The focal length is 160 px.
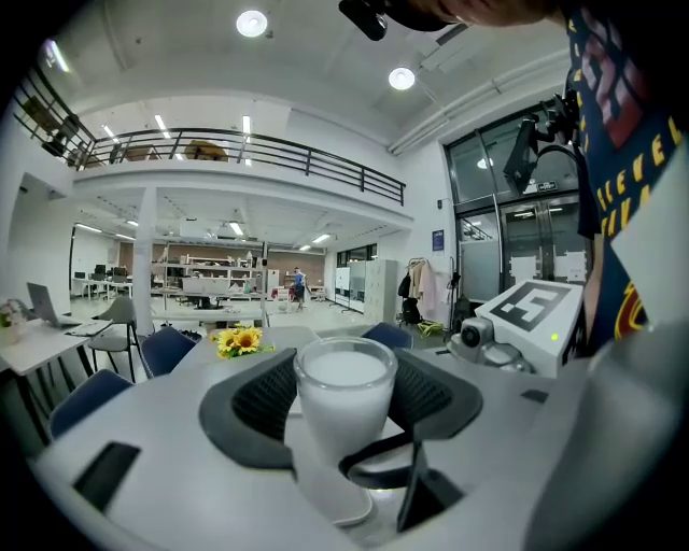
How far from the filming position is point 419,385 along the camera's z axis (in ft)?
0.216

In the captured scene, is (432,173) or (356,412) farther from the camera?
(432,173)

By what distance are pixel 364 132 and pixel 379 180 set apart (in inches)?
57.32

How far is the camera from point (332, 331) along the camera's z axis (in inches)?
140.38

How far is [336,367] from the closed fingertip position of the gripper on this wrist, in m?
0.027

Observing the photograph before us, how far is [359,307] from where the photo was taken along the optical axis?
18.048ft

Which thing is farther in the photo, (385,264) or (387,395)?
(385,264)

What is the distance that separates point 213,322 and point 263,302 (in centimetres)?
98.2

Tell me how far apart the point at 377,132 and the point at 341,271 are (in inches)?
182.42

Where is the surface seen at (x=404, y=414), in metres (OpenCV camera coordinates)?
(0.033, 0.078, 0.070)

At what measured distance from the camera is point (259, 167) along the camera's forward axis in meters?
2.219

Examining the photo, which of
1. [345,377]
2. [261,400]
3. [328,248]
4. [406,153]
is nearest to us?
[261,400]

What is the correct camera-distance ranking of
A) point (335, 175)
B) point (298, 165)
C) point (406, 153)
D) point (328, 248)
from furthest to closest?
point (328, 248) → point (406, 153) → point (335, 175) → point (298, 165)

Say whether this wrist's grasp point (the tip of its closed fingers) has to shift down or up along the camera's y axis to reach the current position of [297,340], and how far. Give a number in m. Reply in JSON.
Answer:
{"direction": "down", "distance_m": 0.328}

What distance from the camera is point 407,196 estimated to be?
3.982m

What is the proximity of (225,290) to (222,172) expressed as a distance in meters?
1.862

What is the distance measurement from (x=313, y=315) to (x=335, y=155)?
14.103ft

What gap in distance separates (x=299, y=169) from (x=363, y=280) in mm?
3763

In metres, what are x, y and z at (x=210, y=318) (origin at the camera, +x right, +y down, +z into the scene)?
(-2.257, 0.759, 2.236)

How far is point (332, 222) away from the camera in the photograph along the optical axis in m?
4.241

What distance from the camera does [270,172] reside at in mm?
2307

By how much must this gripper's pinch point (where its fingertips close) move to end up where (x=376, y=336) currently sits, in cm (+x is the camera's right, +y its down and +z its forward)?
(18.9, 33.8, 84.5)

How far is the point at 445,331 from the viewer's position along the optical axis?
9.214ft

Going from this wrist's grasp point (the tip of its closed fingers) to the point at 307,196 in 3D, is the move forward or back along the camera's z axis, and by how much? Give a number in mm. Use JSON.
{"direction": "forward", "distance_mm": 2580}

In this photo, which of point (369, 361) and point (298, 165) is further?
point (298, 165)

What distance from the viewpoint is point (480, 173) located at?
2595 mm

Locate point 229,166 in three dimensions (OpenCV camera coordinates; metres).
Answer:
(-1.807, -1.693, 1.974)
